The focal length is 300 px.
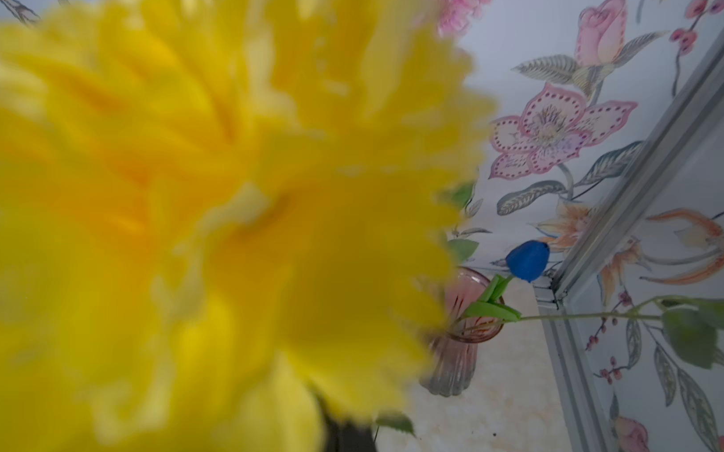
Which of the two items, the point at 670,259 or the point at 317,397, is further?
the point at 670,259

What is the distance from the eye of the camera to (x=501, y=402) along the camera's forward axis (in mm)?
511

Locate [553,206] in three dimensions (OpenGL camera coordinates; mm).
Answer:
(324, 33, -543)

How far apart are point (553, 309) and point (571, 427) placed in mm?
198

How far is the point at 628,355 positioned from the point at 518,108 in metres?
0.39

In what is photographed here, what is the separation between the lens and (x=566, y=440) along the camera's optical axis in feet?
1.57

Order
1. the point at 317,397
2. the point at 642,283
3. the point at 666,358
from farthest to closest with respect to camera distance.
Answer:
the point at 642,283 → the point at 666,358 → the point at 317,397

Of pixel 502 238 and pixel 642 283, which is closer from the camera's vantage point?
pixel 642 283

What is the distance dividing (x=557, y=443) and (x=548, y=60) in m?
0.51

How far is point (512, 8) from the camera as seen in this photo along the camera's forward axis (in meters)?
0.36

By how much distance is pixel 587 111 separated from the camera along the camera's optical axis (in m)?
0.43

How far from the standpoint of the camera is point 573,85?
1.340ft

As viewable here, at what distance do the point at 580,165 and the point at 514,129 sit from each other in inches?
4.77

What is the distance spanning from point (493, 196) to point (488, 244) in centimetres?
11.9

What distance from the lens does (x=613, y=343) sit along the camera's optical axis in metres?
0.53

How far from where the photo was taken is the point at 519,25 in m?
0.37

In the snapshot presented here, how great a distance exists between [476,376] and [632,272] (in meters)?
0.29

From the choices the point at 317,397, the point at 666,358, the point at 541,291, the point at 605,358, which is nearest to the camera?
the point at 317,397

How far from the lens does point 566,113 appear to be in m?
0.43

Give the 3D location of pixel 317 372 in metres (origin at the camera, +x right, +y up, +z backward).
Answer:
(-0.012, -0.036, -0.078)

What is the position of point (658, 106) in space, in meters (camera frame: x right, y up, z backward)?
(0.376, 0.142, -0.415)

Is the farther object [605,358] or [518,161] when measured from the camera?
[605,358]

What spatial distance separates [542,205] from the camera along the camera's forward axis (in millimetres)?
544
